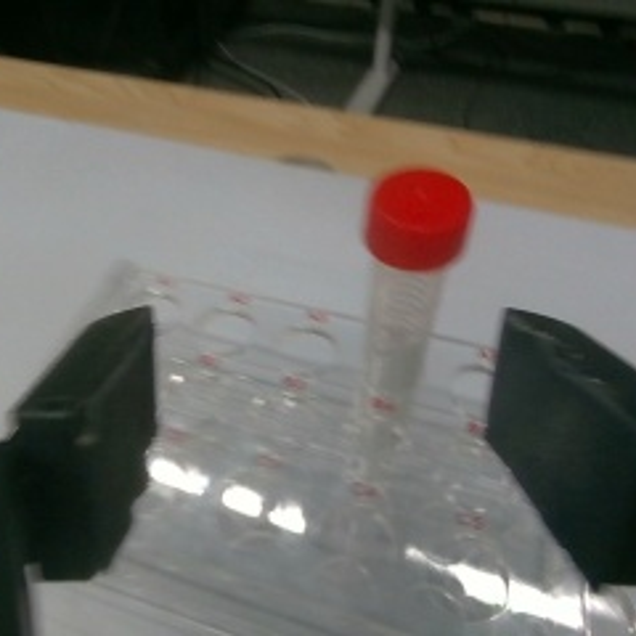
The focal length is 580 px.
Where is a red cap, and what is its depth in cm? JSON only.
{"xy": [422, 205], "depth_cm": 11.1}
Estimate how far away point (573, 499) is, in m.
0.077
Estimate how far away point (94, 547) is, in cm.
6.9
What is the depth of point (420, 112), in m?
1.510
